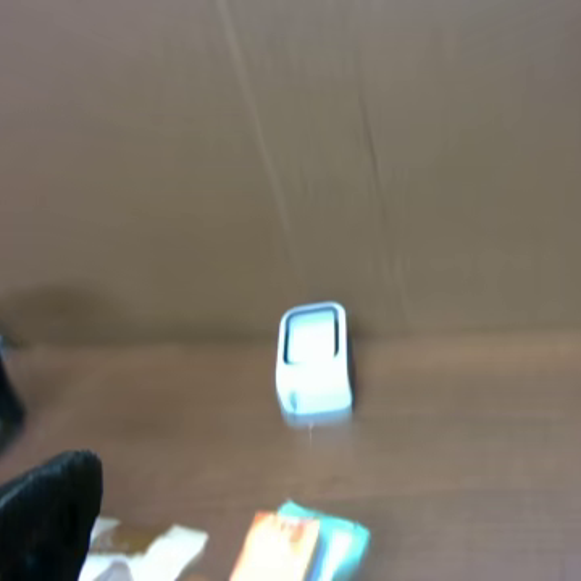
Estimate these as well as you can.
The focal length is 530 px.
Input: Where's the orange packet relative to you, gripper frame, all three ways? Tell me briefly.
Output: 0.051 meters left, 0.236 meters down and 0.182 meters forward.
